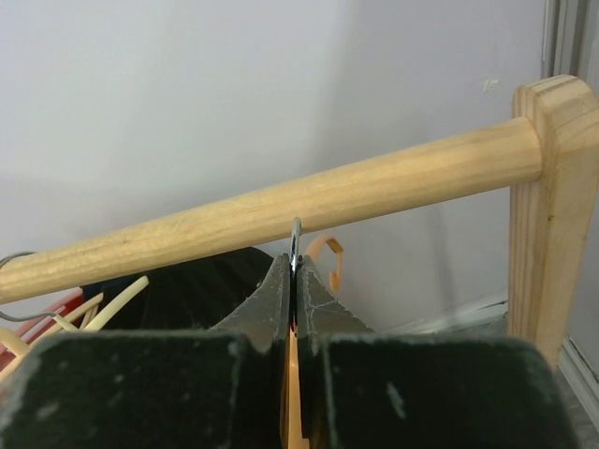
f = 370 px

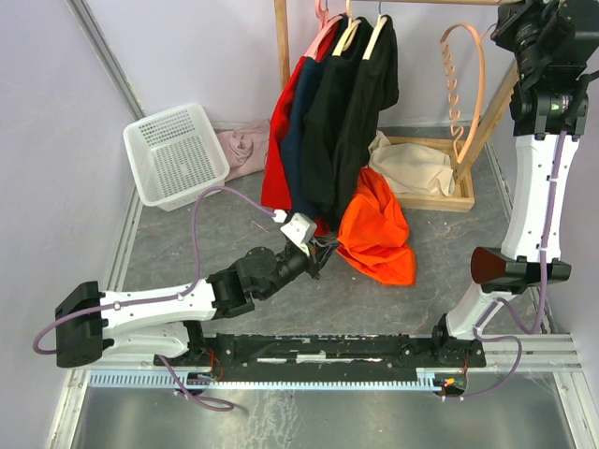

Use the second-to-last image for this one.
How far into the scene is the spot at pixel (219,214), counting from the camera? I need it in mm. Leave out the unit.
197
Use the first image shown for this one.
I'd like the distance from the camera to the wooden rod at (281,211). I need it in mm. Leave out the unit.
184
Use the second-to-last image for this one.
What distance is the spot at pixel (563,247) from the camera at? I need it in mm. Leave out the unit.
167
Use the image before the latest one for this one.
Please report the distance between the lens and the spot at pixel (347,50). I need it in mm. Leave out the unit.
388
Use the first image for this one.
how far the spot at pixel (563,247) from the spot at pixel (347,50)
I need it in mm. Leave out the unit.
305
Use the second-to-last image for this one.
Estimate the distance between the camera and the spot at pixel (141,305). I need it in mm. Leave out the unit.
342
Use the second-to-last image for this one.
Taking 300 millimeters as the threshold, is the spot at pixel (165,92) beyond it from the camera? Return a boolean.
True
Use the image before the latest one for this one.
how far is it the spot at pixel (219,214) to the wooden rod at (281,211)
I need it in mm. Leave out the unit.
36
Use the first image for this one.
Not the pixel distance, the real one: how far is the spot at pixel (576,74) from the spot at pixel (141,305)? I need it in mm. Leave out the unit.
498
